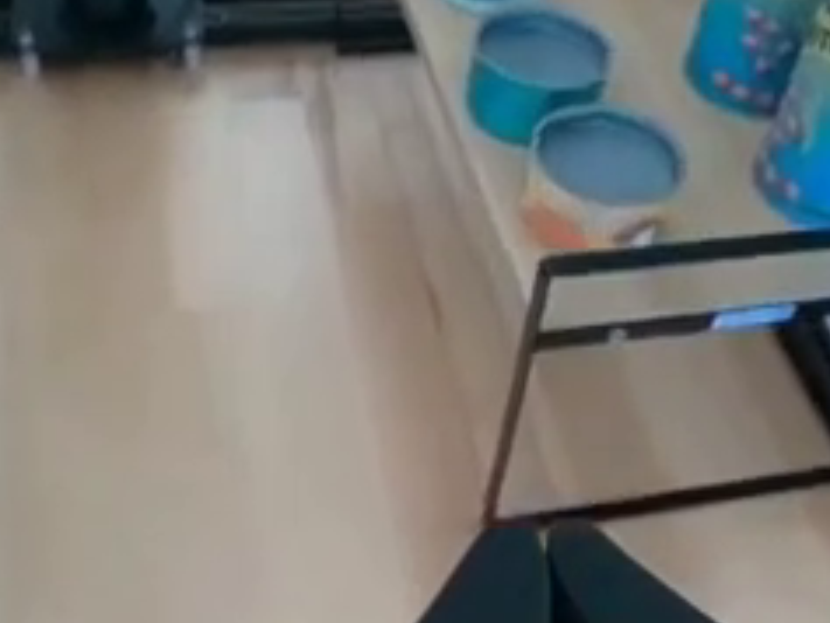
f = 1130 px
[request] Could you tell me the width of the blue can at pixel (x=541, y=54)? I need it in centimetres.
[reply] roughly 5.9 cm
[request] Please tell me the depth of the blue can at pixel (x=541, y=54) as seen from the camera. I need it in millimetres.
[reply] 508 mm from the camera.
